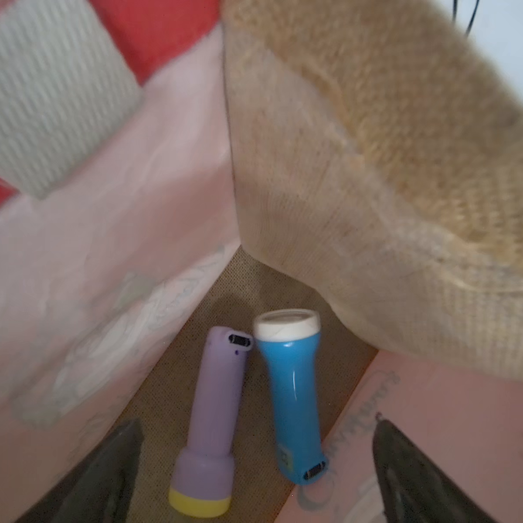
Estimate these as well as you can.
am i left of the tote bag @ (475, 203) yes
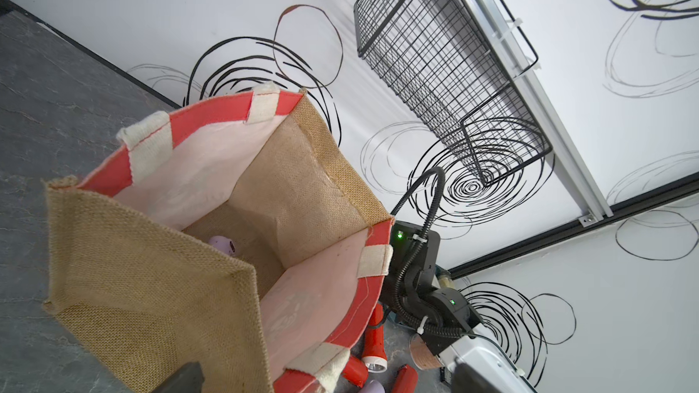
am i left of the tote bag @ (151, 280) no
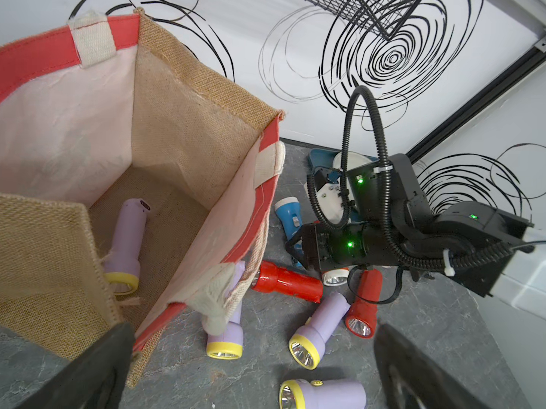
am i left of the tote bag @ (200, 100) no
